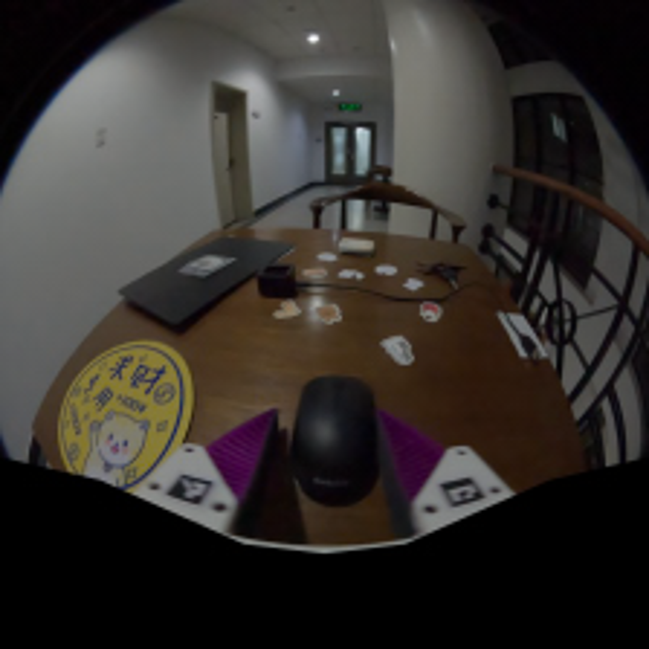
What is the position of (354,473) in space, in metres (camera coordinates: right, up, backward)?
(0.019, -0.094, -0.139)

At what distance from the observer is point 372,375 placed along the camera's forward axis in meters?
0.243

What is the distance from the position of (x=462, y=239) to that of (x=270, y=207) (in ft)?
11.752

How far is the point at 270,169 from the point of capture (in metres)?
3.641

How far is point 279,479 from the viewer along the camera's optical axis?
0.159 meters

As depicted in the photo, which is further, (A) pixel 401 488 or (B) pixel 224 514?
(A) pixel 401 488

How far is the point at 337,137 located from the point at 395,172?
16.877 ft

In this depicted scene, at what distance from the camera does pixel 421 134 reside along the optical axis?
107.4cm

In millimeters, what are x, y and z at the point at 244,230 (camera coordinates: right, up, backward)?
(-218, 254, -636)

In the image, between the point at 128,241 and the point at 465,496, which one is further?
the point at 128,241

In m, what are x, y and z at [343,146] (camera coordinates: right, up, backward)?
(0.462, 4.464, -5.233)

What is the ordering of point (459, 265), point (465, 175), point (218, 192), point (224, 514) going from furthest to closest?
point (218, 192), point (465, 175), point (459, 265), point (224, 514)

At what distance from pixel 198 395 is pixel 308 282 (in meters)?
0.240

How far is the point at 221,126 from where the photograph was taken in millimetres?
2294

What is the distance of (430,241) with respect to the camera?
57.2 centimetres

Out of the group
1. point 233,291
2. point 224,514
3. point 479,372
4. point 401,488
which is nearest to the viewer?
point 224,514

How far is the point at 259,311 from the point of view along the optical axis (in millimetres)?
331

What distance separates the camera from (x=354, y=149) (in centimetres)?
524.1

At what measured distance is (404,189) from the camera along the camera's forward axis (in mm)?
1088

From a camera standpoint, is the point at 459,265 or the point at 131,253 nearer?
the point at 459,265

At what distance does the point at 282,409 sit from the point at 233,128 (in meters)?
3.760

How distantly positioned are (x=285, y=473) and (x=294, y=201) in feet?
16.879

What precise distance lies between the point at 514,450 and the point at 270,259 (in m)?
0.466
